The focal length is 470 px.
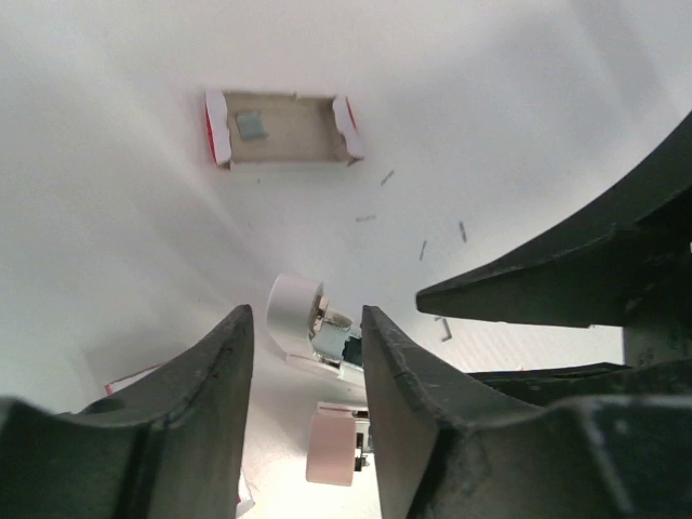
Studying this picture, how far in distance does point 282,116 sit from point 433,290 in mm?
124

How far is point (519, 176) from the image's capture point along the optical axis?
1.066ft

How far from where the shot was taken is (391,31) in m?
0.30

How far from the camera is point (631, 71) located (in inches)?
16.58

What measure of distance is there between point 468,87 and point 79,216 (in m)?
0.25

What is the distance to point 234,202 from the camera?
22.5 centimetres

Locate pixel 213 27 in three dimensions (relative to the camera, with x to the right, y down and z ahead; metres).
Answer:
(-0.069, -0.121, 0.239)

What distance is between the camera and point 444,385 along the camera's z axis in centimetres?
8.5

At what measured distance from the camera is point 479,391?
0.08 meters

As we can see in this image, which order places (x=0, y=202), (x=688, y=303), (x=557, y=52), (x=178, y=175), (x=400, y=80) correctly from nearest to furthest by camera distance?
(x=688, y=303), (x=0, y=202), (x=178, y=175), (x=400, y=80), (x=557, y=52)

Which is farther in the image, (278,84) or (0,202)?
(278,84)

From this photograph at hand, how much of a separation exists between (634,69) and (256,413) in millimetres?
433

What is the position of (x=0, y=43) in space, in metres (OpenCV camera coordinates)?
(-0.148, -0.093, 0.189)

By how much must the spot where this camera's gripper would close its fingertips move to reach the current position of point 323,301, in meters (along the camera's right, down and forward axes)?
(0.004, -0.004, 0.018)

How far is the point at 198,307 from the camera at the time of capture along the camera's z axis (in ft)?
0.68

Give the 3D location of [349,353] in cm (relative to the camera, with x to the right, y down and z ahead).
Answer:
(0.1, 4.3, 21.7)

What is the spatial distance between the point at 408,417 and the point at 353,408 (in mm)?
153

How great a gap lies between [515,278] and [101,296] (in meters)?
0.16

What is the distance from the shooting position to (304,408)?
0.22 meters

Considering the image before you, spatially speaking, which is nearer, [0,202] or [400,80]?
[0,202]

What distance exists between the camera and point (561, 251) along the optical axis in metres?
0.15

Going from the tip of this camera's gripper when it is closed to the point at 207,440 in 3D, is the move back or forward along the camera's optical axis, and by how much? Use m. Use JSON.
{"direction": "back", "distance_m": 0.070}

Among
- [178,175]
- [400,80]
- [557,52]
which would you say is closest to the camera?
[178,175]

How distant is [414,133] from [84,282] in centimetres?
20.1

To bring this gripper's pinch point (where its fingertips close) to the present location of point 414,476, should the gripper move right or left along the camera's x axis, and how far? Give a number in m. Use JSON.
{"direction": "right", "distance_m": 0.023}

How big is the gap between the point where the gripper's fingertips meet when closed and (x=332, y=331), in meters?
0.07

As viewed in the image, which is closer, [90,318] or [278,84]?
[90,318]
